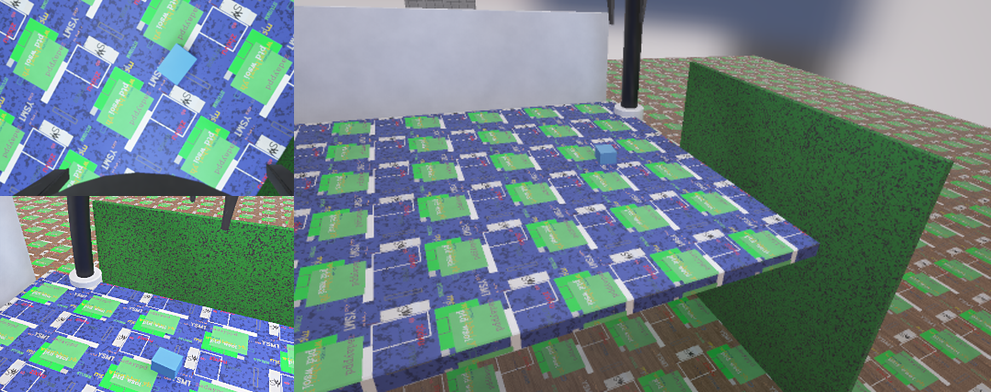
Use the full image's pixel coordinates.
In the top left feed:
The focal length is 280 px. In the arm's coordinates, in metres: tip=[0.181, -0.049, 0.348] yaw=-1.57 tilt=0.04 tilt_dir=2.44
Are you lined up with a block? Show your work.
Block: at (177, 64)
Spot straight below the gripper: (182, 86)
Gap right in the picture ≈ -0.006 m
Gap up in the picture ≈ 0.036 m
Picture right, in the arm's axes = (cos(yaw), sin(yaw)) = (cos(-1.57), sin(-1.57)) = (0.001, -1.000)
Picture up, in the arm's axes = (-sin(yaw), cos(yaw)) = (1.000, 0.001)
Move = gap right · picture right + gap up · picture up = -0.006 · (0.001, -1.000) + 0.036 · (1.000, 0.001) = (0.036, 0.006) m
Goal = tip + move = (0.181, -0.049) + (0.036, 0.006) = (0.217, -0.043) m
Distance to move = √(0.036² + 0.006²) = 0.036 m
Lined up (within 0.02 m)? 0.036 ≥ 0.02, so no
